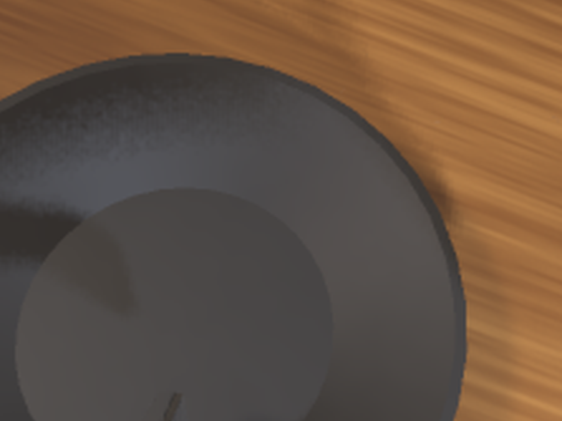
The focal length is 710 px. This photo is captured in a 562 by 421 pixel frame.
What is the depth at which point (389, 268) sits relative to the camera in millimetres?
181

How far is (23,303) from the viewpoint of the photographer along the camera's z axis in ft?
0.616

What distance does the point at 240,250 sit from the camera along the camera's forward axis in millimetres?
193

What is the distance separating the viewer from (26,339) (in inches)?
7.25

